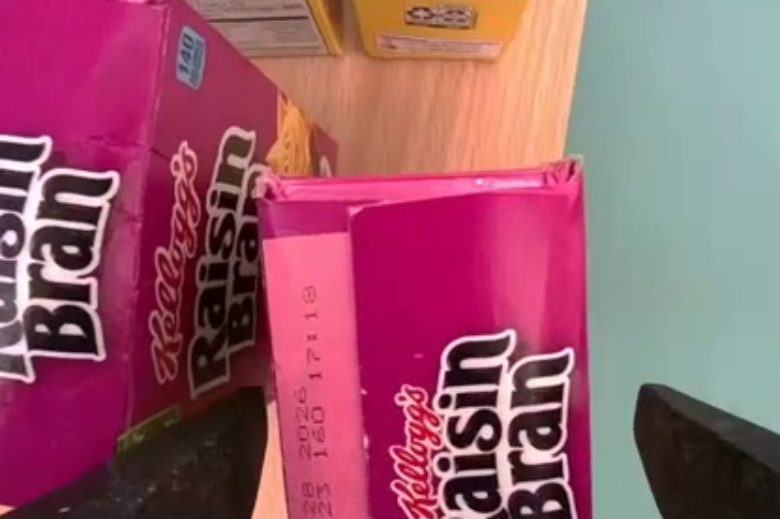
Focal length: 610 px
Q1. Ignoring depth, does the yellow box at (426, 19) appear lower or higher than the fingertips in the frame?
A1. The yellow box at (426, 19) is higher in the frame.

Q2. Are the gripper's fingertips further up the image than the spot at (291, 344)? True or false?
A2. False.

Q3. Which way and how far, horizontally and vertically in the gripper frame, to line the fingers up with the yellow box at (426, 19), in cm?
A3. Move 0.7cm to the left and 7.3cm up.

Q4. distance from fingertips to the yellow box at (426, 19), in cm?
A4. Estimated at 10.3cm.

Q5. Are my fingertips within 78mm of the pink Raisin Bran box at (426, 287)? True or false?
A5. true

